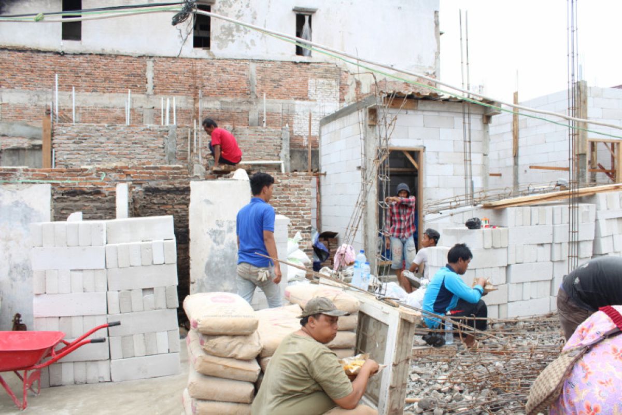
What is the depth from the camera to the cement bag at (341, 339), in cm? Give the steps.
Opposite edges: (327, 344), (355, 344)
Physical size across the line of sight ≈ 21.9 cm
Size in pixels = 355 - 327 = 28 px
Focal length ≈ 460 px
Distance from the camera = focal length * physical size / size in pixels = 460 * 21.9 / 28 = 359.8 cm
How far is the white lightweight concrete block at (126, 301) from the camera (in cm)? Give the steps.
Opposite edges: (124, 290), (126, 312)
Physical size across the line of sight ≈ 22.5 cm
Size in pixels = sqrt((126 - 124)^2 + (312 - 290)^2) = 22 px
Distance from the camera = focal length * physical size / size in pixels = 460 * 22.5 / 22 = 470.5 cm
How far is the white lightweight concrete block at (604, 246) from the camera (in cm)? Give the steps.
Opposite edges: (593, 245), (613, 245)
Physical size across the line of sight ≈ 30.3 cm
Size in pixels = 613 - 593 = 20 px
Distance from the camera = focal length * physical size / size in pixels = 460 * 30.3 / 20 = 696.9 cm
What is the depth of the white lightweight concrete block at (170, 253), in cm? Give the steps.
Opposite edges: (169, 239), (171, 263)
Physical size across the line of sight ≈ 25.2 cm
Size in pixels = sqrt((171 - 169)^2 + (263 - 239)^2) = 24 px
Distance from the camera = focal length * physical size / size in pixels = 460 * 25.2 / 24 = 483.0 cm
